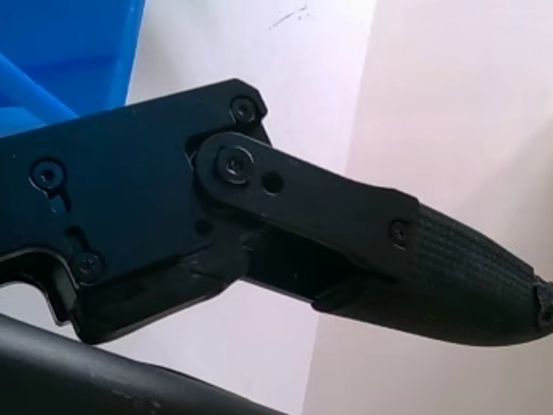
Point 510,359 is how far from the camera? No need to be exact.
631 mm.
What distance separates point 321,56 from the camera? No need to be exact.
580 mm.
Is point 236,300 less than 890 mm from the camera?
Yes.
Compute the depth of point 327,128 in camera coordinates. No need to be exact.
594 mm.
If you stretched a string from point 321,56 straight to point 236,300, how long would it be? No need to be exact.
260 mm.
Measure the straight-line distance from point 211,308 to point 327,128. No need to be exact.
256 mm.
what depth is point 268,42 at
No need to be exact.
488 mm.
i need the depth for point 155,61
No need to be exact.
355 mm.
